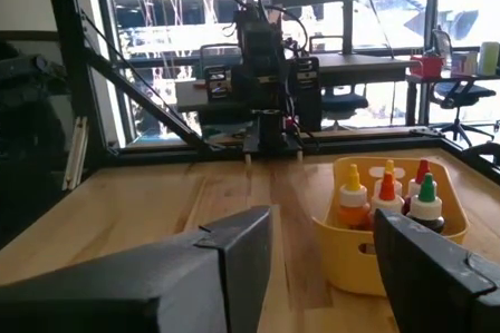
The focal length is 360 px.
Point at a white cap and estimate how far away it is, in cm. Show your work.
Position in the image: (426, 211)
Edges: (410, 206), (441, 209)
Span in pixels = sqrt((441 - 410)**2 + (209 - 206)**2) = 31 px
Physical span ~ 2.7 cm
Distance from the camera = focal length * physical span / span in pixels = 360 * 2.7 / 31 = 31.4 cm
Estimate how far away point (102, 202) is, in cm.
58.5
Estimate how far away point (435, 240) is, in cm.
8.2
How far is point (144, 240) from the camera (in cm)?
47.0
